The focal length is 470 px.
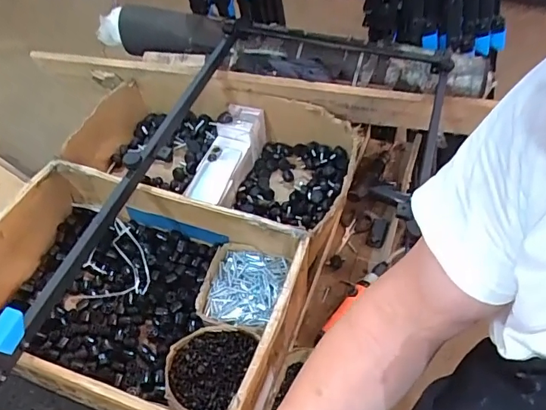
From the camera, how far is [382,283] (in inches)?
17.39

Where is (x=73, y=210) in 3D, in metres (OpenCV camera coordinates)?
(-0.418, 0.011, 0.976)

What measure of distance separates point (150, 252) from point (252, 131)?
0.350 meters

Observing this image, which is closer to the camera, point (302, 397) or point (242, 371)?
point (302, 397)

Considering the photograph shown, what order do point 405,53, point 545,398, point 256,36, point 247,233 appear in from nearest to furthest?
point 545,398, point 247,233, point 405,53, point 256,36

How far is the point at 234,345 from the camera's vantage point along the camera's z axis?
0.751 metres

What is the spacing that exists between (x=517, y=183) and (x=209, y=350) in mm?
584

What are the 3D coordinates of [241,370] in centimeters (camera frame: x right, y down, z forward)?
(-4.9, 25.8, 72.9)

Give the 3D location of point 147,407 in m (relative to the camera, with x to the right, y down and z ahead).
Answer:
(-0.161, 0.260, 0.598)

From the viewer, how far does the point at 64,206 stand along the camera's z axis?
96.0 cm

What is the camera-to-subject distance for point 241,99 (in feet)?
3.600

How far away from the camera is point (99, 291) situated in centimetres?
88.7

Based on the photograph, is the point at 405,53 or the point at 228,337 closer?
the point at 228,337

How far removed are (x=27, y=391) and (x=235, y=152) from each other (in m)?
0.598

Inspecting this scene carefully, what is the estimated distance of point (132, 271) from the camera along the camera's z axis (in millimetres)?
890

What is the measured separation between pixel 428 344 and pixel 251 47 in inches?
34.95

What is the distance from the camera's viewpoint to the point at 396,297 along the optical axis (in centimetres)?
42.9

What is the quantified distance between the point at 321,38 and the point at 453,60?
0.281 meters

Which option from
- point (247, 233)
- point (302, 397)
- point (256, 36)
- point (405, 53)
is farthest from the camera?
point (256, 36)

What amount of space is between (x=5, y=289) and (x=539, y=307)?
85.9 centimetres

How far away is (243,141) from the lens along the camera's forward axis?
104.2cm

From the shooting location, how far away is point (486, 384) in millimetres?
369

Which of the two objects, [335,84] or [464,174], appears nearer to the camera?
[464,174]
